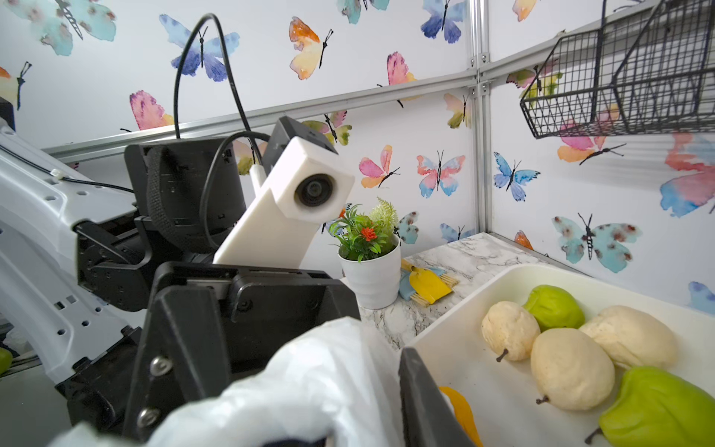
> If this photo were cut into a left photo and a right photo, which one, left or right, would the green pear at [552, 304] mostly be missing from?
Left.
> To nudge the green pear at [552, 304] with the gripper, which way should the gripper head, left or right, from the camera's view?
Right.
